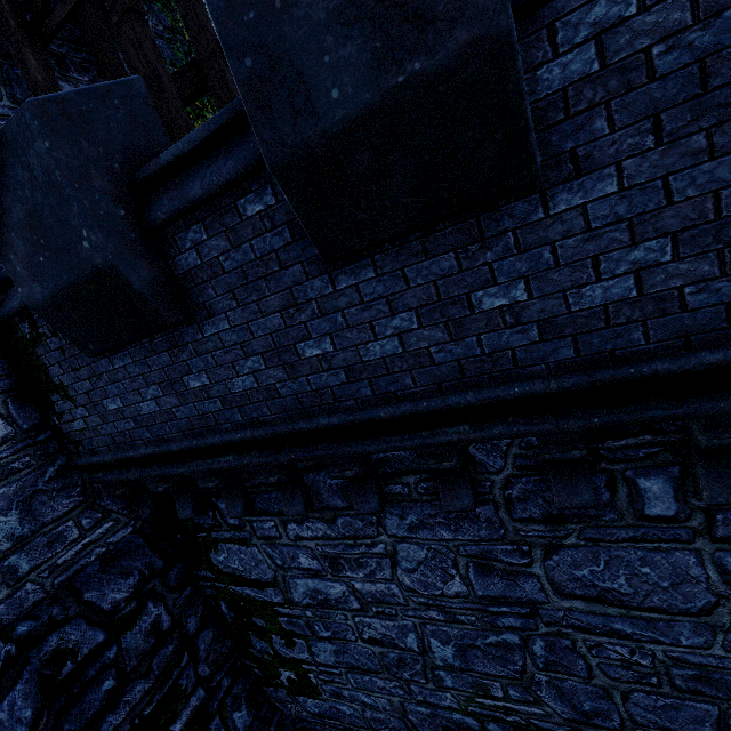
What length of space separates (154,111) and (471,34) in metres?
3.34

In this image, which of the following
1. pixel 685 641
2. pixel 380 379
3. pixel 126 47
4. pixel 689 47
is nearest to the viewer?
pixel 689 47

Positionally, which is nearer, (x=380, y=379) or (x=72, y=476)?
(x=380, y=379)

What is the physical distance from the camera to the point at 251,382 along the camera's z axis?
137 inches

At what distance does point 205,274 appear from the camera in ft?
10.6

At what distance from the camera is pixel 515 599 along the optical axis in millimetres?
3930

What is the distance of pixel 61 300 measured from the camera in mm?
3295

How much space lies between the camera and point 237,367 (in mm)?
3480

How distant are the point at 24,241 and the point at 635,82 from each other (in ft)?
14.7

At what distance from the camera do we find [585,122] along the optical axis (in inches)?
76.7

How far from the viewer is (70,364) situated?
4.45 meters

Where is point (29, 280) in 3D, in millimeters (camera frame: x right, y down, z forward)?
(-3032, -767, 3295)

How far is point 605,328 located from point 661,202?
72 centimetres

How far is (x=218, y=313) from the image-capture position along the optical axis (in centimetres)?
332

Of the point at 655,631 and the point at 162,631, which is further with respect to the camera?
the point at 162,631

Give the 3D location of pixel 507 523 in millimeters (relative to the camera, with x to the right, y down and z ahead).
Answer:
(1409, 1567, 3621)

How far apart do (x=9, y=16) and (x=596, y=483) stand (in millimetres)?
9318

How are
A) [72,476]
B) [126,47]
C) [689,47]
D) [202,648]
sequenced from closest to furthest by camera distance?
[689,47] < [126,47] < [72,476] < [202,648]

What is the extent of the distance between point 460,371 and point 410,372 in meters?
0.38

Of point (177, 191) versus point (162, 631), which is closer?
point (177, 191)

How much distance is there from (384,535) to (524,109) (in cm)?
413

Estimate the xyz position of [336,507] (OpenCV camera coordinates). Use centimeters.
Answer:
(-35, 171, 441)

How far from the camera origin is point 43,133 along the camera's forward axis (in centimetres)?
265
